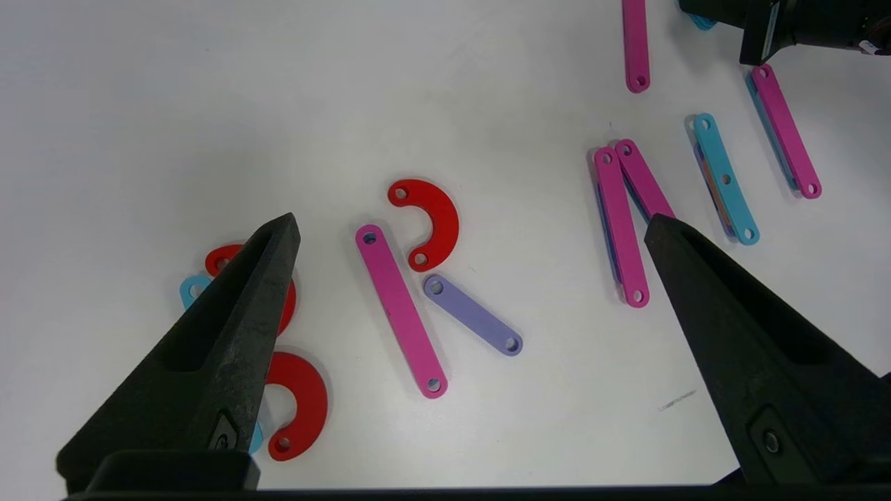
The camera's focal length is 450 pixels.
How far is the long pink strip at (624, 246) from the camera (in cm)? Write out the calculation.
Physical span: about 13.0 cm
Edges: (602, 147), (638, 307)
Apparent span = sqrt((638 - 602)^2 + (307 - 147)^2) = 164 px
Depth = focal length * physical span / apparent span = 450 * 13.0 / 164 = 35.7 cm
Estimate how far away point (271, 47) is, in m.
0.328
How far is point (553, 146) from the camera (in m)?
0.362
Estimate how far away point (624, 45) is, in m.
0.385
